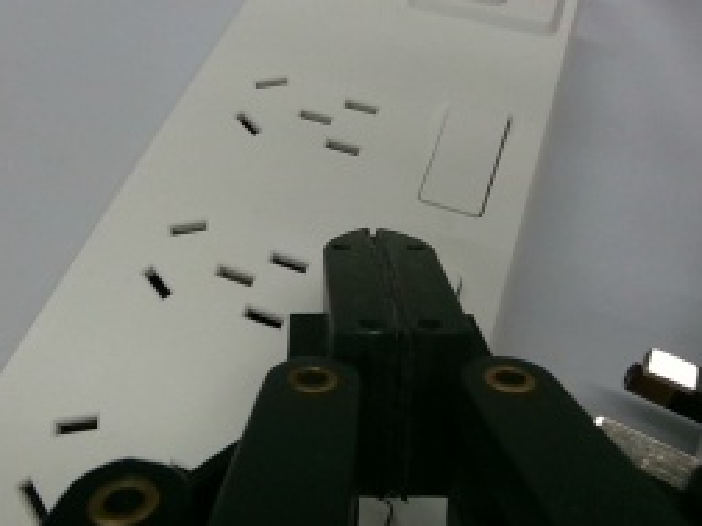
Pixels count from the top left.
Input: Where along the depth axis is the strip seen at 288,171, counting from the camera? (Unit: cm)
Output: 13.2
Input: Estimate the extra distance from the camera to the spot at pixel 530,54 compared with the spot at pixel 402,212. (Unit: cm)
Output: 2.1
Input: Camera distance of the spot at pixel 692,301? (Unit: cm)
Output: 14.5
Input: Give an estimate of the distance between the spot at pixel 196,357 and the strip seen at 288,171. (Unit: cm)
Output: 4.5
Input: Can you measure the spot at pixel 692,301 to the spot at pixel 402,212? (Unit: cm)
Output: 7.3
Input: Does the spot at pixel 611,410 lie farther from the camera than the spot at pixel 121,126? Reply YES or NO.
Output: NO
Input: How far away does the spot at pixel 146,249 sit from the point where this was shot? (Unit: cm)
Output: 12.3
Input: From where this photo was taken, how far away is the spot at pixel 196,357? (Unit: cm)
Output: 11.2
